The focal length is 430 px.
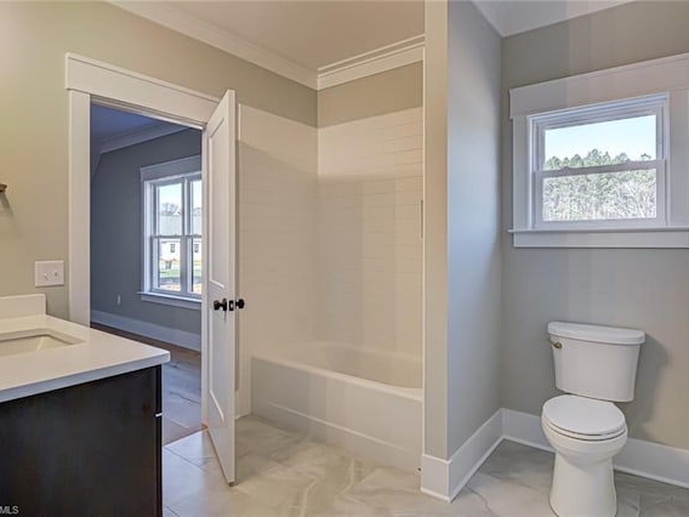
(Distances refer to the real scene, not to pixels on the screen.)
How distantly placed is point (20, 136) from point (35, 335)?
957 millimetres

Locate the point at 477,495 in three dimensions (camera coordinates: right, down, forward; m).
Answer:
(0.63, 1.12, 2.02)

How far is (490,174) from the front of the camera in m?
2.45

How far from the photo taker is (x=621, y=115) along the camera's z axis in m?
2.28

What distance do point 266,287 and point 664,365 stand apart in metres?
2.48

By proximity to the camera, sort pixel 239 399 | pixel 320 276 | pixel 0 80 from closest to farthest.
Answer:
pixel 0 80 → pixel 239 399 → pixel 320 276

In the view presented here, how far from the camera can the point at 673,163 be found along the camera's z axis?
2.08 m

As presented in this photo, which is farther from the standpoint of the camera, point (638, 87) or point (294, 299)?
point (294, 299)

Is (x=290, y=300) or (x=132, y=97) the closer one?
(x=132, y=97)

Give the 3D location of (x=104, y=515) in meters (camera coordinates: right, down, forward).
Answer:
(-0.67, 0.72, 1.22)

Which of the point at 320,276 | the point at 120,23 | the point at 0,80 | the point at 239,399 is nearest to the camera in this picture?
the point at 0,80

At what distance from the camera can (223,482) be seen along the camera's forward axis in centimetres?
217

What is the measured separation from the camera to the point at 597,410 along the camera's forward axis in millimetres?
1894

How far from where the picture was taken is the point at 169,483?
2154 millimetres

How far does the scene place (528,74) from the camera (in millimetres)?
2514

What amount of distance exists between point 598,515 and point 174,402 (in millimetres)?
2807

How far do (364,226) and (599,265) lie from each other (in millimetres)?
1625

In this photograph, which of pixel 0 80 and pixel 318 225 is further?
pixel 318 225

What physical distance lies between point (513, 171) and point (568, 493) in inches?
67.1

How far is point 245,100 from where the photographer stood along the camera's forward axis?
3.04 metres

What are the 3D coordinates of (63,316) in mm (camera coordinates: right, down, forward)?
(-1403, 288, 2185)

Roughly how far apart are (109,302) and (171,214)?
1.84 m

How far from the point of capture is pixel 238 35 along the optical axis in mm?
2855
